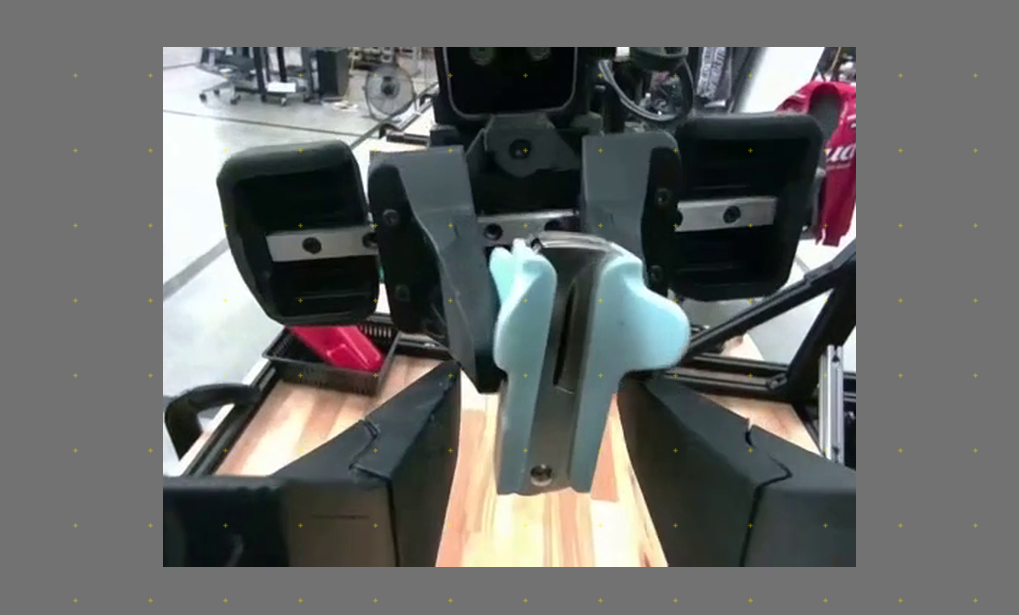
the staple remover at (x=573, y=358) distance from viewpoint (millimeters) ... 86
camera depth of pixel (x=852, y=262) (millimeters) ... 605
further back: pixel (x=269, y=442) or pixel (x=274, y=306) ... pixel (x=269, y=442)
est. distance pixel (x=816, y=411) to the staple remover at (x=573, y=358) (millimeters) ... 740
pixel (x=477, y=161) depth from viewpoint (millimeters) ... 163
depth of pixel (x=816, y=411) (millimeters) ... 672
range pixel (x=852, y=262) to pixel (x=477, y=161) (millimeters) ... 633
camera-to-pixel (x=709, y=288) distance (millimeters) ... 172
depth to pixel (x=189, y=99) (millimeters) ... 4651
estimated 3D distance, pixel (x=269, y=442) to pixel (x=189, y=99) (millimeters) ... 5563
